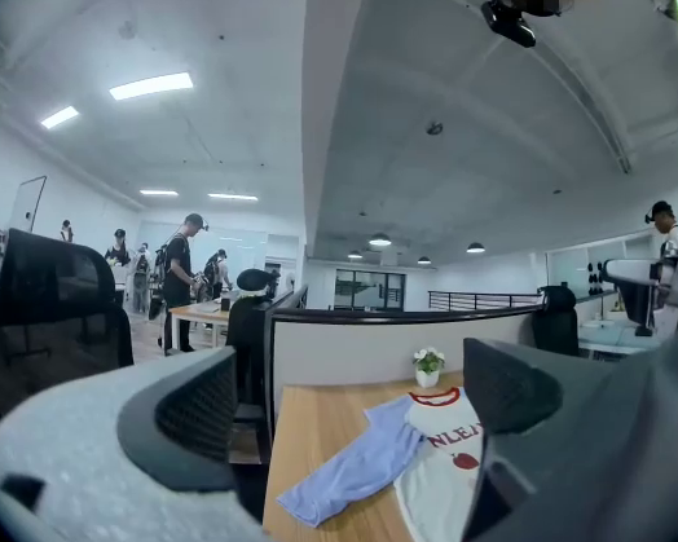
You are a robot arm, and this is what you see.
(1) Tell me the distance from the viewpoint to pixel [232, 144]. No need to be exact.
Solution: Somewhere near 328 centimeters.
(2) Camera distance of pixel [287, 184]? No need to be exact.
Solution: I'd say 484 centimeters.
(3) Along the viewing direction, how far away is pixel [316, 117]? No need to be exact.
Solution: Estimated at 104 centimeters.
(4) Is pixel [423, 75] at a shallower depth than pixel [418, 298]?
Solution: Yep.
